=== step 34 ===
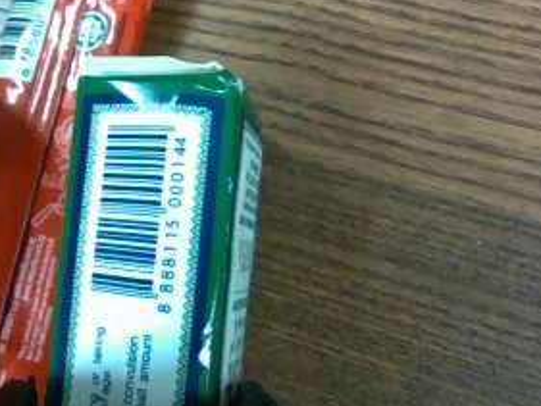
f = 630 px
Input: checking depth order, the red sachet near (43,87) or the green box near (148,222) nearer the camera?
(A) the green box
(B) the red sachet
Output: A
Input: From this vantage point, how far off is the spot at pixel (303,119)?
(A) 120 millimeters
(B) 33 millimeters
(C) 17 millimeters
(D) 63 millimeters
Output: A
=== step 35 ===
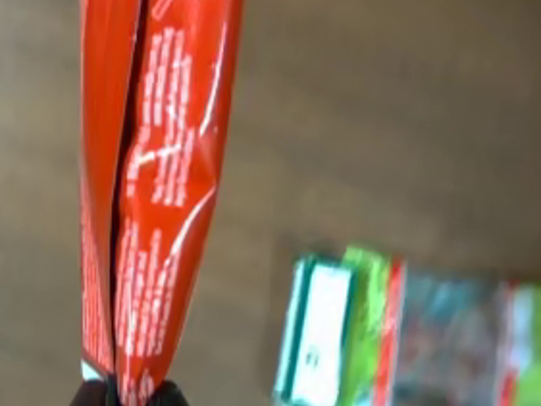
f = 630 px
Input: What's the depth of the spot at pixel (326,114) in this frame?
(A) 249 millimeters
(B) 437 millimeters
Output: B
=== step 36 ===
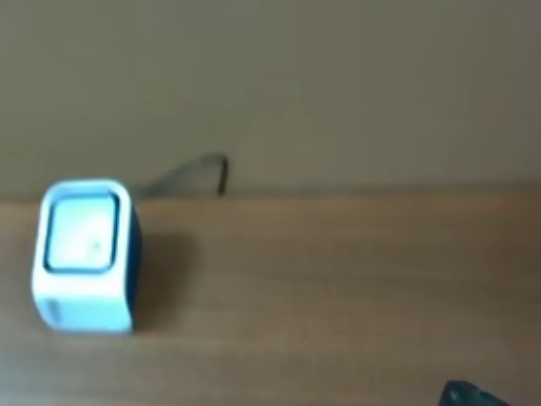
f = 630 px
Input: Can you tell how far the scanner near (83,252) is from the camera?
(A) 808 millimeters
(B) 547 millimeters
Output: B
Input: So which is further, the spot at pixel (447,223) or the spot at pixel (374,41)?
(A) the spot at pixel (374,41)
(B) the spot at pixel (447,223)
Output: B
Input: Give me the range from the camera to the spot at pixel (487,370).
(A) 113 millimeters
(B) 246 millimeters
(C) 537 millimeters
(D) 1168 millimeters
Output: C
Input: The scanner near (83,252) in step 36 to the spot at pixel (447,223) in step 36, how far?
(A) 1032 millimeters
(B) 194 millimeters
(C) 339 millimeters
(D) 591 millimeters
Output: C
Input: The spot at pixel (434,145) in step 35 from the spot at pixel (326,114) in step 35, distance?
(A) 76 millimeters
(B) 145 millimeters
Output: A
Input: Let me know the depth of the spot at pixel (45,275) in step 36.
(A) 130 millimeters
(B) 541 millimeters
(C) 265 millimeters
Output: B
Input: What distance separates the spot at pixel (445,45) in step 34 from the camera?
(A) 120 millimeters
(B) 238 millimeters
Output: A
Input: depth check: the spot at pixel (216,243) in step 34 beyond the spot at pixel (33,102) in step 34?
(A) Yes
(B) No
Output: B
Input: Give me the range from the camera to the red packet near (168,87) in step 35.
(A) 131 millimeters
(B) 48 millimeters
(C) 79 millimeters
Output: C
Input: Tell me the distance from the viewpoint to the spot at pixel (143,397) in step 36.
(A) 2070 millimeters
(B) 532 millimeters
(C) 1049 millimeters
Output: B
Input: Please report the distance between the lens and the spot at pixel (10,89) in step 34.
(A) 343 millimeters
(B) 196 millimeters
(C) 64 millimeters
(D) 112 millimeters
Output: D
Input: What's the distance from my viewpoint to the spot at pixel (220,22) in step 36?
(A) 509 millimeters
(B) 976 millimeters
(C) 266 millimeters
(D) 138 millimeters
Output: A
